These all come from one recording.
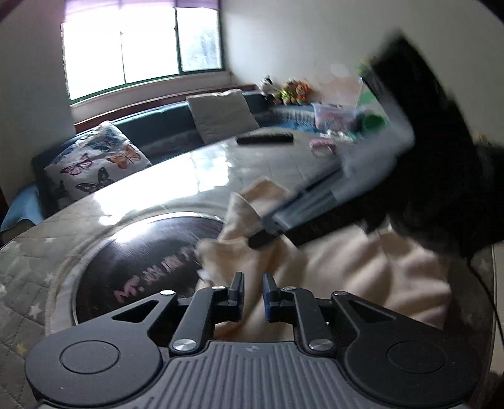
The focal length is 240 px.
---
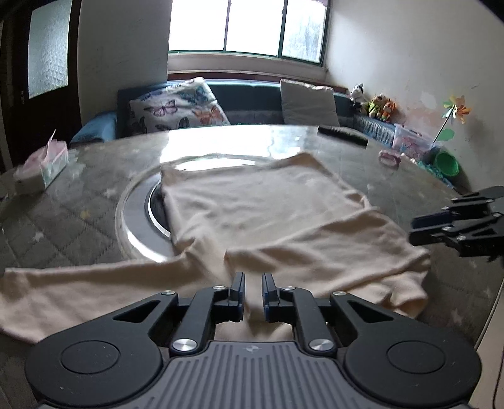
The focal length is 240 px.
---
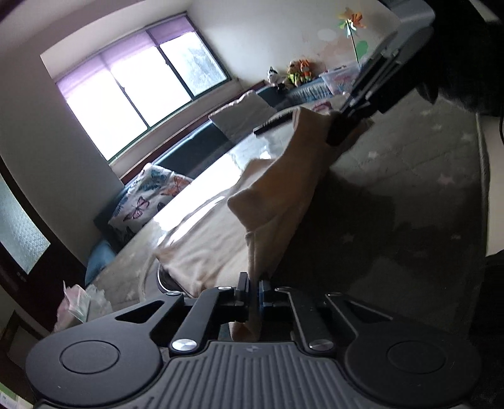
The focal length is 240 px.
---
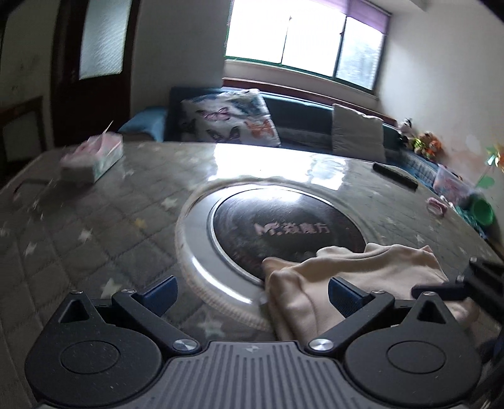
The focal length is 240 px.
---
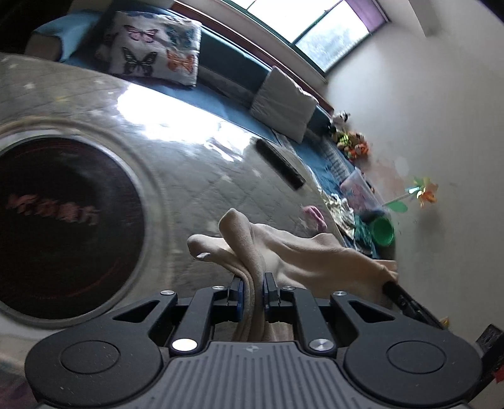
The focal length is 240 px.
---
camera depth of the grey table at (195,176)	36.5 centimetres
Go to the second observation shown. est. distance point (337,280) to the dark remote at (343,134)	59.8 centimetres
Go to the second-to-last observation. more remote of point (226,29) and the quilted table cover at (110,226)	point (226,29)
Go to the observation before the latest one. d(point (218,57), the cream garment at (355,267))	199.3 centimetres
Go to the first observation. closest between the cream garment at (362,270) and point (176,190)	the cream garment at (362,270)
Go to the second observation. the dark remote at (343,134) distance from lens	66.5 centimetres
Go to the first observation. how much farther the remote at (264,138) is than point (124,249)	35.5 centimetres
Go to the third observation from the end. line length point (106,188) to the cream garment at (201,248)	187.7 centimetres
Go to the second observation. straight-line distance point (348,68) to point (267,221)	304.2 centimetres
